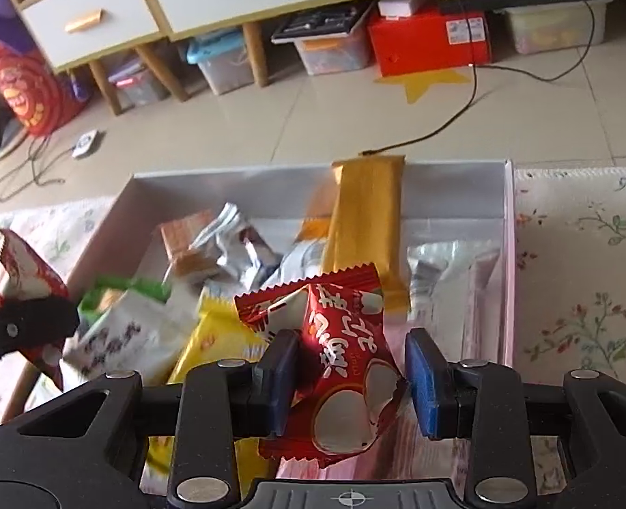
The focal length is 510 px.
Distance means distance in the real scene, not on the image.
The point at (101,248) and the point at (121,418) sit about 10.3 in from each other.
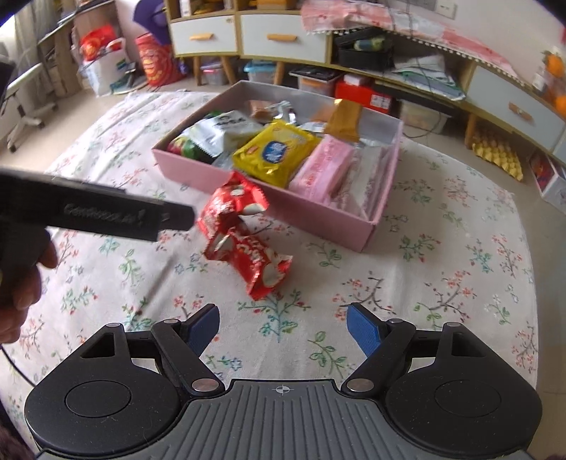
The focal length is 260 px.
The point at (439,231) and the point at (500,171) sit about 38.6 in from each other.
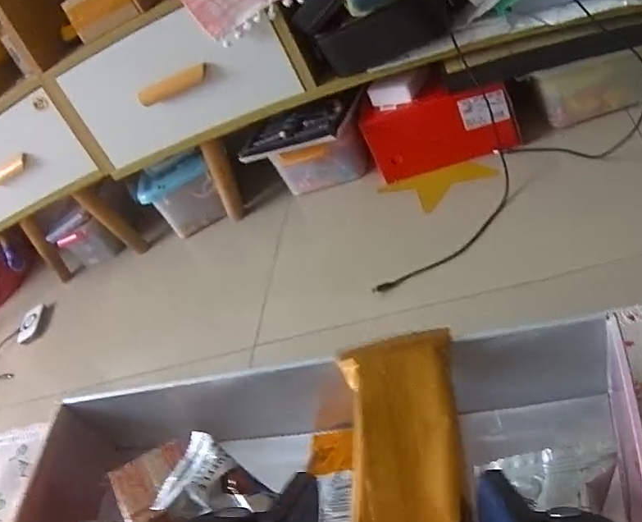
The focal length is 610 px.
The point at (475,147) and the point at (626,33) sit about 11.5 in from each other.
